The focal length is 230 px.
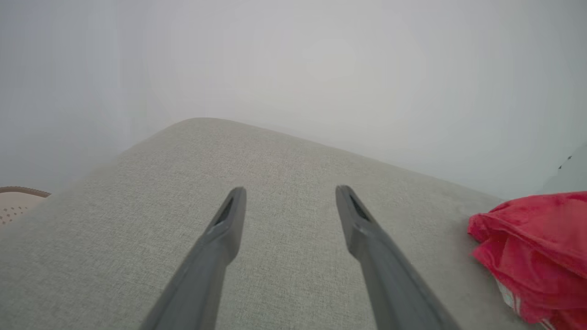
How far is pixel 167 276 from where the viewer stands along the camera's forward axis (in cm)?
20.2

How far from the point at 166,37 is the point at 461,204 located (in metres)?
0.765

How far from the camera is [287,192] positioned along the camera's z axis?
32.0cm

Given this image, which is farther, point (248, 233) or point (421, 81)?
point (421, 81)

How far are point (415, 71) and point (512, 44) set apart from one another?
0.742 feet

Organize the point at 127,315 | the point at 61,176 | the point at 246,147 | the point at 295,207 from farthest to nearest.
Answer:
1. the point at 61,176
2. the point at 246,147
3. the point at 295,207
4. the point at 127,315

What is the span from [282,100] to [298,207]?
40.2 cm

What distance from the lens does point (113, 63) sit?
63.2 centimetres

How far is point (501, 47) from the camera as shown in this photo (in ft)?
1.693

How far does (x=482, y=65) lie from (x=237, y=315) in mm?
716

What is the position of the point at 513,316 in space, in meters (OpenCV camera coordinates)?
(0.236, 0.170, 0.226)

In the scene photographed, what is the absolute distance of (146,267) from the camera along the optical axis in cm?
20.2

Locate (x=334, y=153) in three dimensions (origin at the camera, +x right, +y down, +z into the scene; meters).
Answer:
(0.082, -0.009, 0.453)

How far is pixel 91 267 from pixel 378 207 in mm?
330

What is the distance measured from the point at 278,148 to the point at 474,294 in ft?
1.119

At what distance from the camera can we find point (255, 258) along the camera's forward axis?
23.0 centimetres

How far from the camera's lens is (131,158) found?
328mm

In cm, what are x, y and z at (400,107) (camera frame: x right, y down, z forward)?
(28.7, -13.6, 60.6)

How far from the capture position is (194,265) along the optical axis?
6.3 centimetres

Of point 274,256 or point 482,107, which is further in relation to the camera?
point 482,107

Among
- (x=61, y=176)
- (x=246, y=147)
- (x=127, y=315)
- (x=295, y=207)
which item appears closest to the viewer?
(x=127, y=315)

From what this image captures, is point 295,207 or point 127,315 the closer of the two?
point 127,315

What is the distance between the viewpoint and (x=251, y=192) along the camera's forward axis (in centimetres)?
30.6
